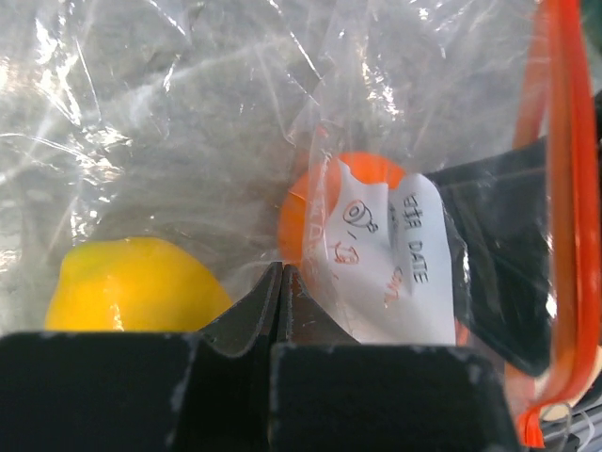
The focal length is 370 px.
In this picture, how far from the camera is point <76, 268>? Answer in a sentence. I'd say 15.8 cm.
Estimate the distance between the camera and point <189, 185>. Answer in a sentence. It's about 17.9 cm away.
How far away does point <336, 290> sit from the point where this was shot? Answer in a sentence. That's 14.0 cm.
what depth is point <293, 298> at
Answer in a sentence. The camera is 10.5 cm from point <293, 298>.
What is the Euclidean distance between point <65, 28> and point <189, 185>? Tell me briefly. roughly 7.8 cm
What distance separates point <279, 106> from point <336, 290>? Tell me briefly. Straight line: 10.6 cm.
